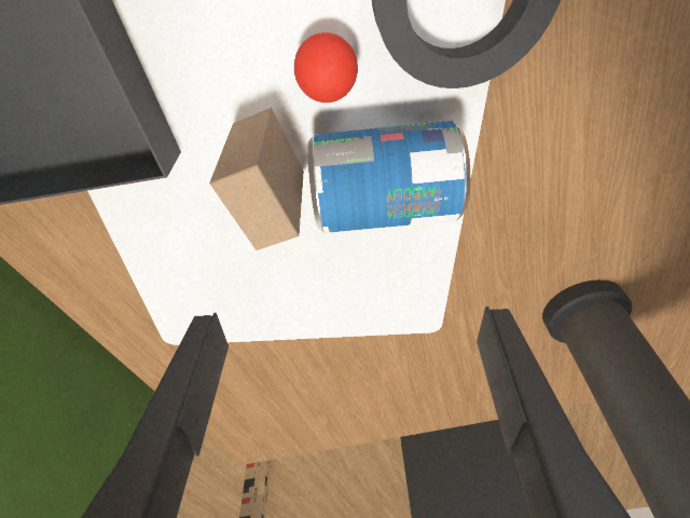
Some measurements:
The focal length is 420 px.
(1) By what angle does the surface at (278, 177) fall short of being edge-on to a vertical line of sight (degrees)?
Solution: 0
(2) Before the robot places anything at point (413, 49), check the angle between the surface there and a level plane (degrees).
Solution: 0
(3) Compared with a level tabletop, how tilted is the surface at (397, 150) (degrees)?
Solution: 60
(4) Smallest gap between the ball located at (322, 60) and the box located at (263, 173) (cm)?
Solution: 3
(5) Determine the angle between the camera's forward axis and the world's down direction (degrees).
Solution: 41
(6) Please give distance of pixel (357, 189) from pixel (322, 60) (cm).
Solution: 8
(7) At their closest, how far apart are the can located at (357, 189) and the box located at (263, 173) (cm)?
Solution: 1
